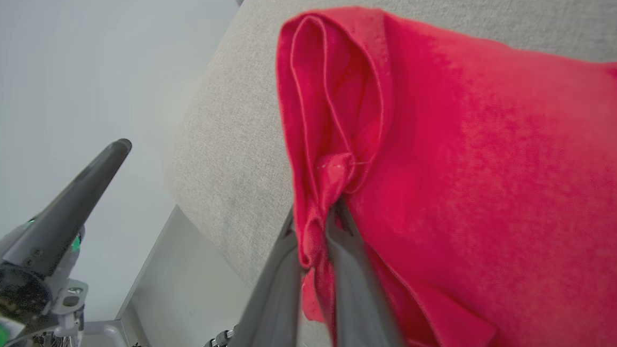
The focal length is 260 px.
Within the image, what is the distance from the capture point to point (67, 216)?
0.144 meters

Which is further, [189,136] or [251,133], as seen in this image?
[189,136]

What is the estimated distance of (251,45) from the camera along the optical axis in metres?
0.350

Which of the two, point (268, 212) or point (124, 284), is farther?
point (124, 284)

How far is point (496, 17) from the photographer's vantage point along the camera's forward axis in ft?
0.514

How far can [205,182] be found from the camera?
301 mm

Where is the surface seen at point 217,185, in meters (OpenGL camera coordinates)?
(-0.098, -0.012, -0.284)

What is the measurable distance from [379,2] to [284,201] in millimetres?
190

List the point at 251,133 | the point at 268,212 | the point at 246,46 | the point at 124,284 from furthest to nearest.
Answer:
the point at 124,284 → the point at 246,46 → the point at 251,133 → the point at 268,212

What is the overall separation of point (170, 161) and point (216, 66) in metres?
0.160

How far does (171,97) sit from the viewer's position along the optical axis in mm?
654

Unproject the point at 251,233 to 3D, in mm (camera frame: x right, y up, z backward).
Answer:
(-50, -53, -230)

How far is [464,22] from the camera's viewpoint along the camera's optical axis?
16.9 cm

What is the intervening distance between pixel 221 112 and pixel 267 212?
0.168 meters

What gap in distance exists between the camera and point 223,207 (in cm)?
26.7

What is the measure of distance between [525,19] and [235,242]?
0.860 feet

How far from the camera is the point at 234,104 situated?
315 millimetres

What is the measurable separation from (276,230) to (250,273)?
0.046 m

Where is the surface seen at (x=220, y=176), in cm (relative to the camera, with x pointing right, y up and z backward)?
(-9.6, -0.3, -28.5)

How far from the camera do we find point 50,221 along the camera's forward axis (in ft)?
0.457

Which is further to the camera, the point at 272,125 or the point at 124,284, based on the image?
the point at 124,284

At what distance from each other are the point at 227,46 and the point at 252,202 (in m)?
0.297

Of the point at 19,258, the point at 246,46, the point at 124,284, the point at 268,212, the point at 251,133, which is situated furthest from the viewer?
the point at 124,284
